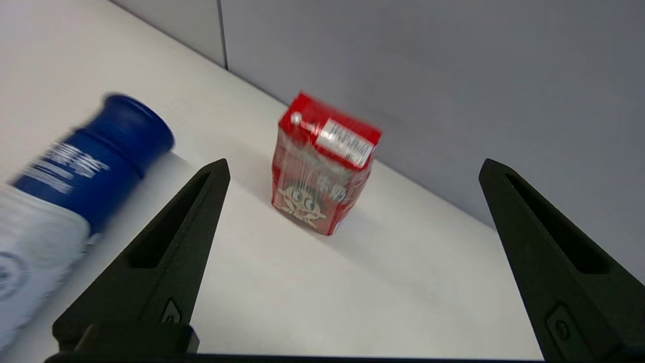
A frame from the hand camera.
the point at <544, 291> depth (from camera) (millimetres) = 86
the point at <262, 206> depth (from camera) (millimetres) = 234
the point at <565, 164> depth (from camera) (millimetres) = 184
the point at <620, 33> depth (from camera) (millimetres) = 131
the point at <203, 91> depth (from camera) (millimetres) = 276
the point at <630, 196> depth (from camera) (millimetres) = 177
